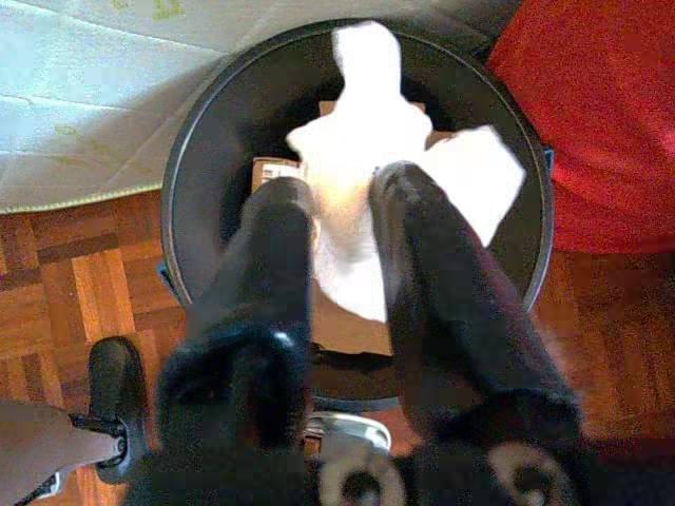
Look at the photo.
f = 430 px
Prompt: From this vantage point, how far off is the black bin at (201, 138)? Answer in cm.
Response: 34.8cm.

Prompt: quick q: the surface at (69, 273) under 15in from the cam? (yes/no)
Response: No.

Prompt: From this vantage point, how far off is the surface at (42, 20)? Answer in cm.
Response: 24.9cm.

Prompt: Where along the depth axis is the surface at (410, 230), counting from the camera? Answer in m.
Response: 0.070m.

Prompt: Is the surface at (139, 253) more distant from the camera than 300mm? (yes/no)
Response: Yes.

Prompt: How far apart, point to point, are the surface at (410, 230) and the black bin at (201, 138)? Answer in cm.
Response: 31.5cm.

